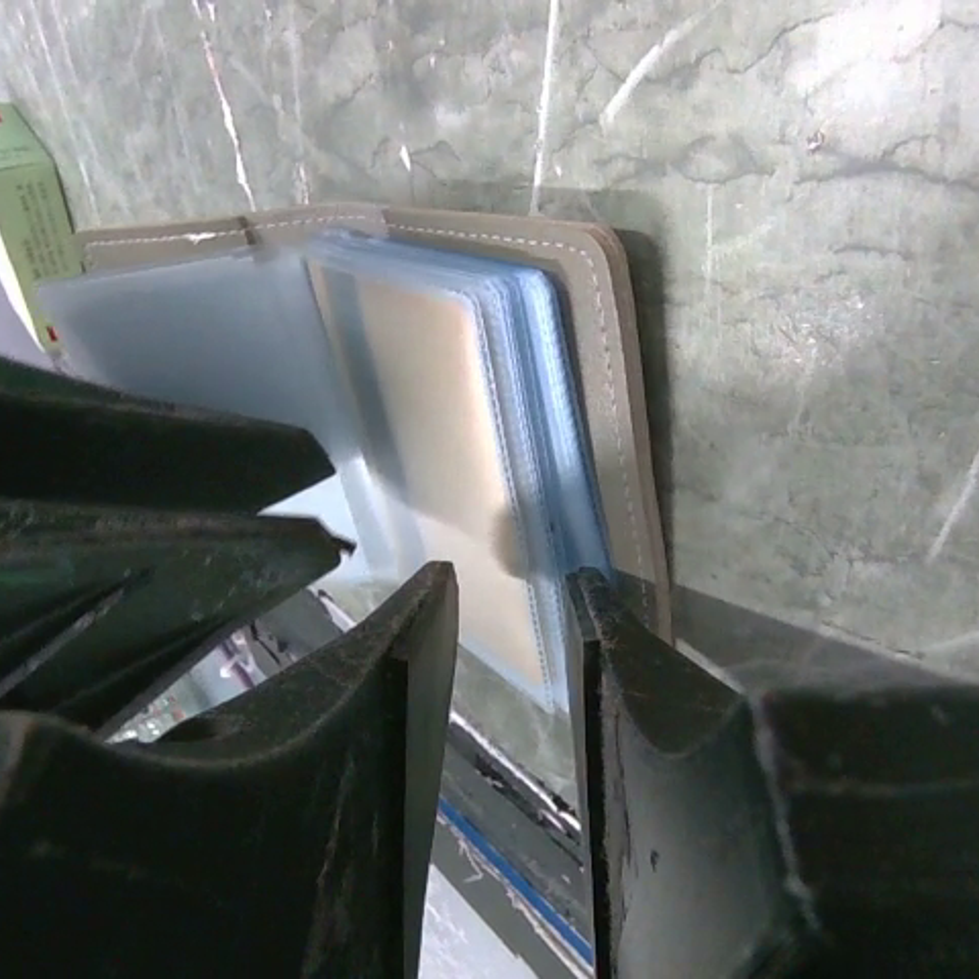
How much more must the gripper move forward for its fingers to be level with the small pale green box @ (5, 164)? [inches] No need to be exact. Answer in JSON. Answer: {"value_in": 10}
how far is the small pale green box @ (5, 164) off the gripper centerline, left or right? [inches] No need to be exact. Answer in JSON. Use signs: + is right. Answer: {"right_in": -10}
